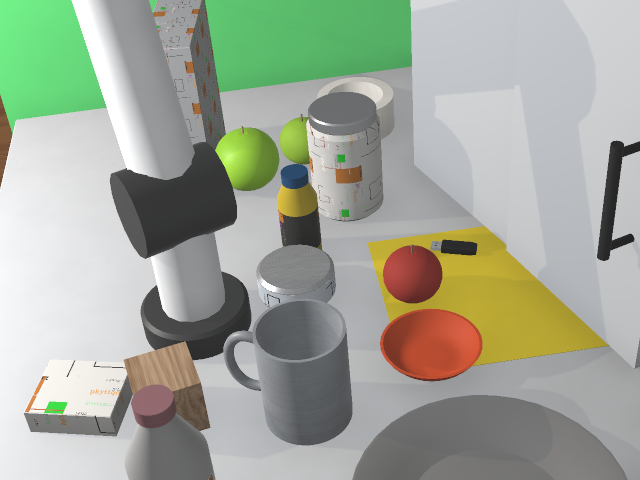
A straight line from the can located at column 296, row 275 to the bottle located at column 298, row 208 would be 7.7 centimeters long.
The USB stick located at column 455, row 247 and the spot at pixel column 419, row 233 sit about 5.9 centimeters from each other.
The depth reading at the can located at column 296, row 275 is 103.8 centimeters.
